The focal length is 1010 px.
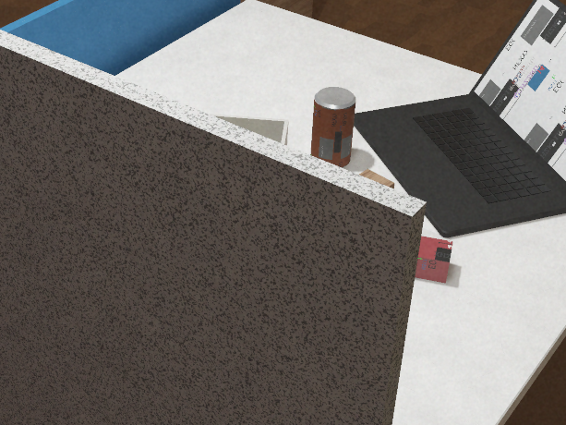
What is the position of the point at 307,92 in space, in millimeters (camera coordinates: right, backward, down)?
(45, -1853, -218)

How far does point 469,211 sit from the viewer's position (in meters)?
1.56

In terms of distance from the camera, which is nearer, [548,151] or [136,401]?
[136,401]

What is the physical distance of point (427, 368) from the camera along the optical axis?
51.31 inches

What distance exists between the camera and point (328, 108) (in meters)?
1.58

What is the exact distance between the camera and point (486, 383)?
50.62 inches

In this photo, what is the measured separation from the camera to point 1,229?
0.98 meters

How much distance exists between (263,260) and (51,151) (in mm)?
226

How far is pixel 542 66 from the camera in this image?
67.63 inches

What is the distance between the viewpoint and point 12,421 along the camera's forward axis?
1179mm

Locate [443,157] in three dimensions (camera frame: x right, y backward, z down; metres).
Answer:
(0.263, -1.674, -0.090)

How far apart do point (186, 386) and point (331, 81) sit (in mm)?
1061

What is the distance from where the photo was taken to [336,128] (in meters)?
1.60

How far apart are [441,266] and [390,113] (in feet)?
1.44

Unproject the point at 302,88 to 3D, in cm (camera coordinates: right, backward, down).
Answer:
(3.6, -186.5, -22.8)

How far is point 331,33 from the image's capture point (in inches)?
80.51

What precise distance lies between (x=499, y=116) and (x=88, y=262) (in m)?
1.04

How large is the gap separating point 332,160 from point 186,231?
84.7 cm

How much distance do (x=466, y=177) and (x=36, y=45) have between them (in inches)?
36.92
